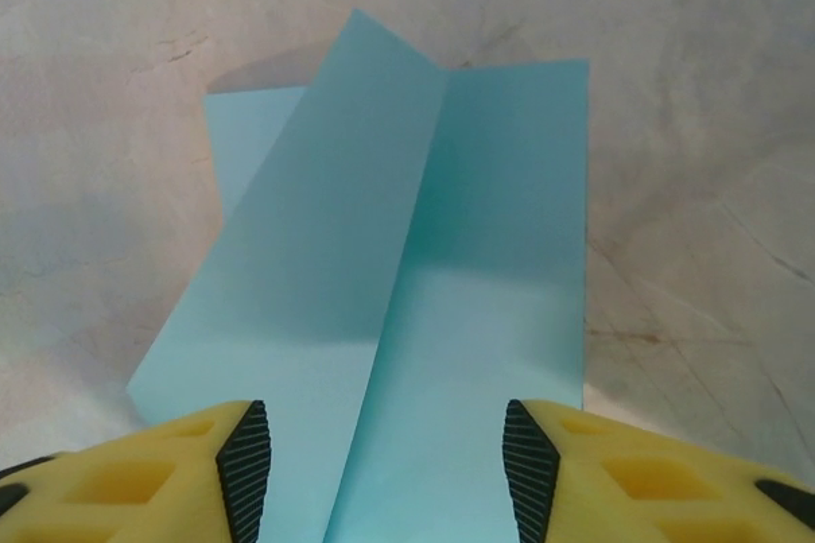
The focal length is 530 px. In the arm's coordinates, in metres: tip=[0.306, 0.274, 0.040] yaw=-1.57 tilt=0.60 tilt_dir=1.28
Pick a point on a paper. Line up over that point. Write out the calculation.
Paper: at (486, 309)
Where the gripper would land: (456, 355)
Offset right in the picture ≈ 0.006 m
Offset up in the picture ≈ 0.013 m
Picture right, in the arm's axes = (cos(yaw), sin(yaw)) = (cos(-1.57), sin(-1.57)) = (0.001, -1.000)
Picture up, in the arm's axes = (-sin(yaw), cos(yaw)) = (1.000, 0.001)
Move = offset right × picture right + offset up × picture up = 0.006 × (0.001, -1.000) + 0.013 × (1.000, 0.001) = (0.013, -0.006) m
Goal = tip + move = (0.306, 0.274) + (0.013, -0.006) = (0.319, 0.268) m
Distance to move = √(0.013² + (-0.006)²) = 0.014 m
Lined up before the move (within 0.02 m)? 0.014 < 0.02, so yes
